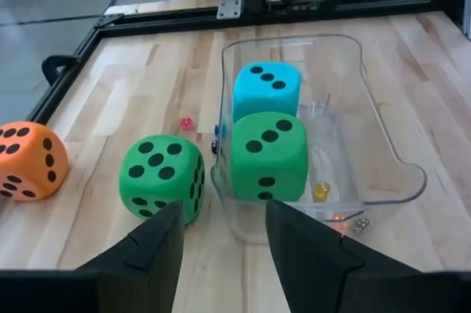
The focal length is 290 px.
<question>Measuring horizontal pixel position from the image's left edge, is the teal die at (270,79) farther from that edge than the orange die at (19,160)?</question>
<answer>Yes</answer>
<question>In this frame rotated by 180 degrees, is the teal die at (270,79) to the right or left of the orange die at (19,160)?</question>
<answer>Left</answer>
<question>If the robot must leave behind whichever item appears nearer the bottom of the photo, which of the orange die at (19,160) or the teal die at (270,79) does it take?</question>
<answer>The teal die</answer>
